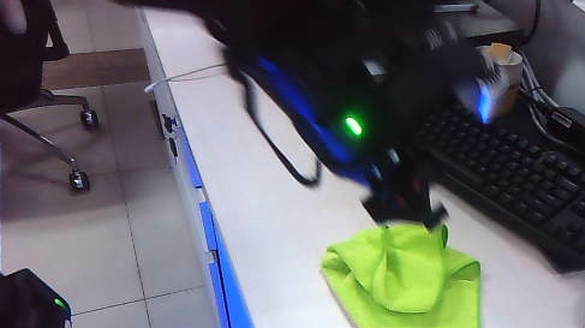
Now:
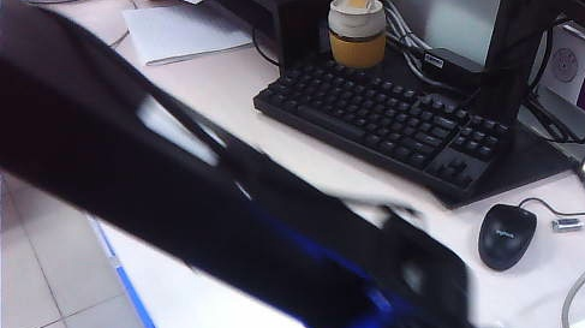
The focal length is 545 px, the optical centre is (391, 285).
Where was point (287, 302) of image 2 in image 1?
moved
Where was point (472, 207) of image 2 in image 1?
[583, 274]
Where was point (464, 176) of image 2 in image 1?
[581, 242]
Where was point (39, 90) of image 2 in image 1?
moved
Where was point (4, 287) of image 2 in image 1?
[98, 259]
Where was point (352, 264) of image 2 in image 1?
moved
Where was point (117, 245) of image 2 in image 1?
[232, 251]
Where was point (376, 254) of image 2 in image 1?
moved
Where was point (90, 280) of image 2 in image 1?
[177, 267]
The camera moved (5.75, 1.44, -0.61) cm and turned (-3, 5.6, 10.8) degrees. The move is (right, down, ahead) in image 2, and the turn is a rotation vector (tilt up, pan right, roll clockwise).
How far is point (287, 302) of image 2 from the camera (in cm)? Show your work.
Match in image 1: it moved, so can't triangulate
Estimated depth ≈ 22.1 cm
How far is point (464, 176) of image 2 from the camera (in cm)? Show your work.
Match in image 1: (581, 242)
Lens distortion: small
With the camera's turn undone = (581, 242) rotated by (3, -5.6, -10.8) degrees = (511, 186)
Shift in x = 511 − 464 = 47 px
Pixels from centre = 511 − 391 = 120 px
Depth = (focal length × move right − pixels from centre × move ahead) ÷ shift = (545 × 5.75 − 120 × (-0.61)) ÷ 47 = (3133.75 − (-73.2)) ÷ 47 = 3206.95 ÷ 47 = 68.2 cm
